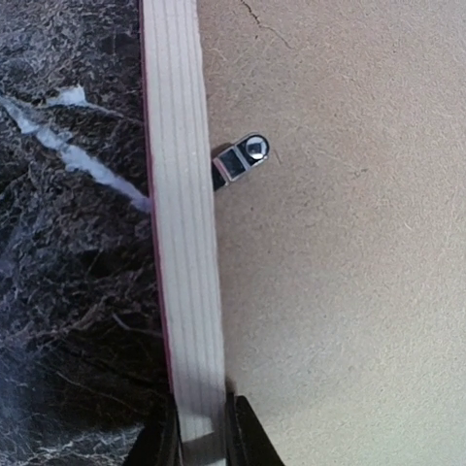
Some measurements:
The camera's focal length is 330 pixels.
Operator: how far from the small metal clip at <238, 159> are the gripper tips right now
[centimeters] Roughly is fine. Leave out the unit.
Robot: 8
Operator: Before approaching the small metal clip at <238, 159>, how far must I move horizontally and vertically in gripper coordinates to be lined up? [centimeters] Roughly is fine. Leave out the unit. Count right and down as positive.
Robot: 1, -7
